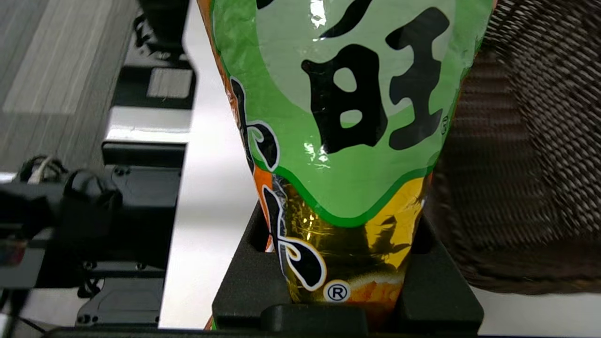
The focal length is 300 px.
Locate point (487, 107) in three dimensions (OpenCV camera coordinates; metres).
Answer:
(0.237, -0.079, 0.384)

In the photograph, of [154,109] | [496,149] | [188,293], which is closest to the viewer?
[188,293]

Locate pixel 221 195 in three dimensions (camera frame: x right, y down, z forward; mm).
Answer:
(-85, 29, 325)

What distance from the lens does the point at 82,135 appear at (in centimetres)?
116.8

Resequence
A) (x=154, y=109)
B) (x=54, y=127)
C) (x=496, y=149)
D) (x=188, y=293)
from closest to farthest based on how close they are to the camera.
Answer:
(x=188, y=293) < (x=496, y=149) < (x=154, y=109) < (x=54, y=127)

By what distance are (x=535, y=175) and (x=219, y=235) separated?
1.196 ft

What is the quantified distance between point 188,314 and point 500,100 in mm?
440

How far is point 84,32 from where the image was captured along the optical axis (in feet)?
4.47

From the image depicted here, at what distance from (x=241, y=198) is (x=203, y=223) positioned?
0.05 metres

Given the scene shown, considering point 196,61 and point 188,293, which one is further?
point 196,61

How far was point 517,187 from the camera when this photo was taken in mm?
345

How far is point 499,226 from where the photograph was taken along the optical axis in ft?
1.07

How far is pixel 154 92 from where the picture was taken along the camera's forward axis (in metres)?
0.46

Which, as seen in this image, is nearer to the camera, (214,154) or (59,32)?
(214,154)

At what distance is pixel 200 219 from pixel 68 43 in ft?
4.92

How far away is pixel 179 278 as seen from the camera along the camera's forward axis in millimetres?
290

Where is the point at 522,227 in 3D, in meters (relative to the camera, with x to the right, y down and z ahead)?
(0.240, 0.063, 0.327)

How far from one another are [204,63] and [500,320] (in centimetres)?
44.3

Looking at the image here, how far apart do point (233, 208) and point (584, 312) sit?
0.38 meters

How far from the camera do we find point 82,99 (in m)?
1.23

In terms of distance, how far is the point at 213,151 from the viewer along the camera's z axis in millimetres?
343

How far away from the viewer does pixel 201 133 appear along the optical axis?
1.151 feet

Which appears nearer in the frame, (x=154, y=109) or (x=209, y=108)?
(x=209, y=108)
